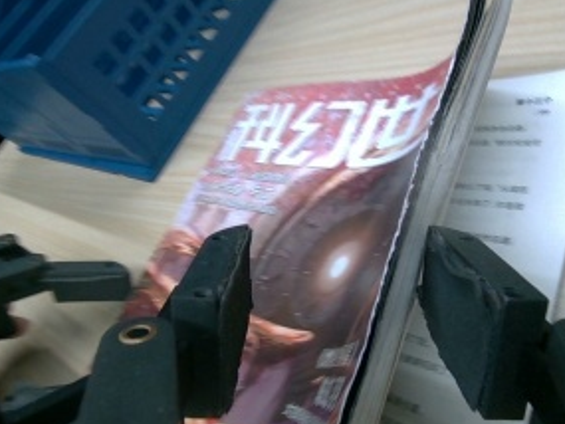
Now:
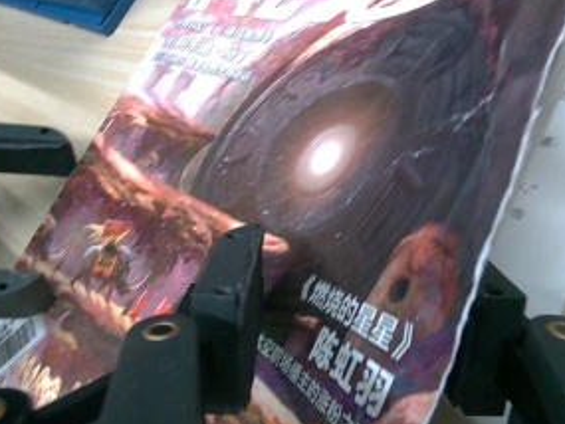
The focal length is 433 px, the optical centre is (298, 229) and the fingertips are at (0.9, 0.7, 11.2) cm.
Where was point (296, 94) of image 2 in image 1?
[315, 223]
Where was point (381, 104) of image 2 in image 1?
[378, 226]
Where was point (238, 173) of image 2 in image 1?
[275, 287]
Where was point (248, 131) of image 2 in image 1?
[280, 254]
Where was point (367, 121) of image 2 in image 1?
[366, 236]
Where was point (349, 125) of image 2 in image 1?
[355, 241]
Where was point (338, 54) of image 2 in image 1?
[344, 192]
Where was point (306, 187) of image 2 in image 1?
[326, 290]
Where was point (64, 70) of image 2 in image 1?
[117, 212]
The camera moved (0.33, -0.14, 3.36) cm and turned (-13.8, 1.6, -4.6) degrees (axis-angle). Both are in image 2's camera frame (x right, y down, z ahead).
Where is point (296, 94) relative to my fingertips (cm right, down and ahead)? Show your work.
In image 1: (315, 223)
Lens distortion: small
With the camera's turn undone = (315, 223) rotated by (13.8, -1.6, 4.6) degrees = (308, 117)
Shift in y = 117 - 94 = 23 px
Pixels from centre = 117 - 229 = -112 px
Depth = (focal length * move down - pixels from centre * move ahead) / shift = (433 * (-0.14) - (-112) * 3.36) / 23 = (-60.62 - (-376.32)) / 23 = 315.7 / 23 = 13.7 cm
Right of the camera = (x - centre x) * depth / focal length = (296 - 298) * 13.7 / 433 = -0.1 cm
Down from the camera = (y - centre y) * depth / focal length = (94 - 229) * 13.7 / 433 = -4.3 cm
From the fingertips = (right, down, depth) - fingertips = (-0.1, -4.3, 13.7) - (0.9, 0.7, 11.2) = (-1.0, -5.0, 2.5) cm
Between the fingers? no
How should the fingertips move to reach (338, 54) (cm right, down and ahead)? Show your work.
In image 1: (344, 192)
Lens distortion: small
With the camera's turn undone = (344, 192) rotated by (13.8, -1.6, 4.6) degrees = (341, 87)
Shift in y = 87 - 54 = 33 px
Pixels from centre = 87 - 229 = -142 px
Depth = (focal length * move down - pixels from centre * move ahead) / shift = (433 * (-0.14) - (-142) * 3.36) / 33 = (-60.62 - (-477.12)) / 33 = 416.5 / 33 = 12.6 cm
Right of the camera = (x - centre x) * depth / focal length = (338 - 298) * 12.6 / 433 = 1.2 cm
Down from the camera = (y - centre y) * depth / focal length = (54 - 229) * 12.6 / 433 = -5.1 cm
From the fingertips = (right, down, depth) - fingertips = (1.2, -5.1, 12.6) - (0.9, 0.7, 11.2) = (0.3, -5.8, 1.4) cm
Between the fingers? no
